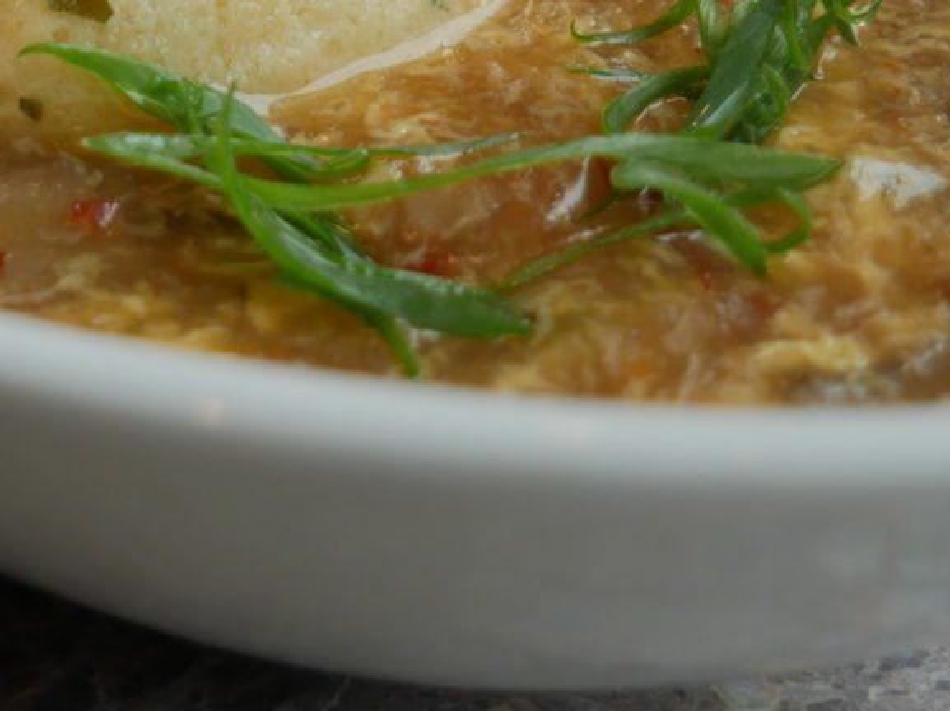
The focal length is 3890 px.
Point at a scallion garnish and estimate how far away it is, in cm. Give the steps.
Location: (644, 167)
Edges: (81, 144), (873, 10)
Span in the image = √((873 - 81)² + (144 - 10)²) = 803 px
True span ≈ 6.0 cm
Depth = focal length · true span / span in the image = 3890 · 6.0 / 803 = 29.1 cm
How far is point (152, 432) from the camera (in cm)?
24.3
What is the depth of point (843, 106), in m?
0.308
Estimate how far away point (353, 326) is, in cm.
28.4
